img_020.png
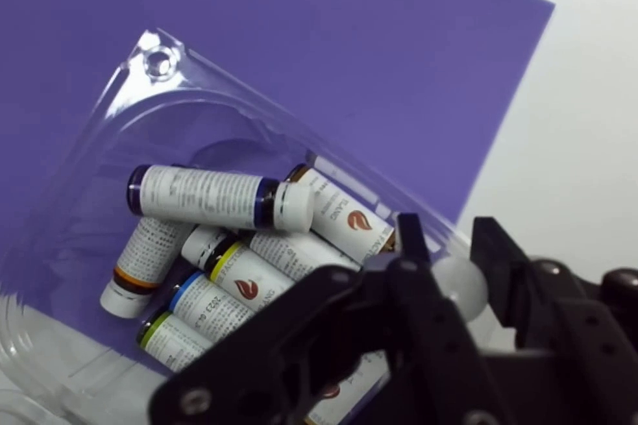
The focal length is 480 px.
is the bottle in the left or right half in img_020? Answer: left
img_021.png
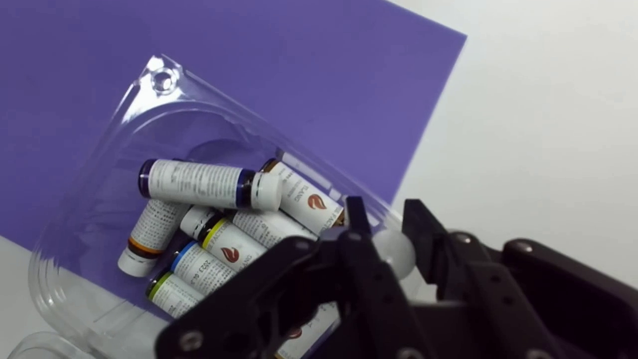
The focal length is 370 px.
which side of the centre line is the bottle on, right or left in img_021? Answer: left
